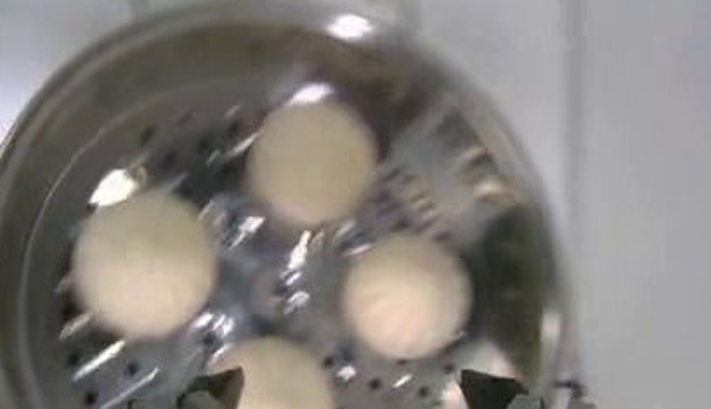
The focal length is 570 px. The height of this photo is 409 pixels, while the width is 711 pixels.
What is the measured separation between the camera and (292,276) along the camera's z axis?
0.34 metres

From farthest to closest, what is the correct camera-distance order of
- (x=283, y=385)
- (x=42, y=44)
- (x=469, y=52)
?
(x=469, y=52), (x=42, y=44), (x=283, y=385)

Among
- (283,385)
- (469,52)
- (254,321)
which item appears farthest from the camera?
(469,52)

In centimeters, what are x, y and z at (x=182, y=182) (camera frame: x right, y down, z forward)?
(-10.5, -1.3, 34.1)

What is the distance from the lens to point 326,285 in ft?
1.14

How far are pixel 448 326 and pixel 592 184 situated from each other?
36.6 centimetres

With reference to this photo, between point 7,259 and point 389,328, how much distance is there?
0.20m

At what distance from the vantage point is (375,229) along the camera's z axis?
363 mm

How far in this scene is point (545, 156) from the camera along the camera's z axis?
0.63m

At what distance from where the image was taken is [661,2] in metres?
0.59

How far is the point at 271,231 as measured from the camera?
1.136 ft

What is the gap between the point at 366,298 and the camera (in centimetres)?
32.8

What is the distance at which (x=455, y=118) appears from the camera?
13.61 inches

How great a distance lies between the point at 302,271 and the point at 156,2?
342 millimetres

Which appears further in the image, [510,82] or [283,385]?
[510,82]

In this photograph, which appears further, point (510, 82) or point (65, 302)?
point (510, 82)

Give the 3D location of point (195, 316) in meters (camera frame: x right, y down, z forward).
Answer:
(-0.084, 0.059, 0.291)

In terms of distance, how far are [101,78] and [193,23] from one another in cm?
5.6

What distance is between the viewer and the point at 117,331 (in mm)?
278

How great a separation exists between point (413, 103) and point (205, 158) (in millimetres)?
133

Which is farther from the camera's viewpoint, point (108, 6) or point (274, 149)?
point (108, 6)

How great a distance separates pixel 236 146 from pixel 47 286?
137mm

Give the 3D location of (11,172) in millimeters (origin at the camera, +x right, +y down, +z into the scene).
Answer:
(-156, -15, 249)
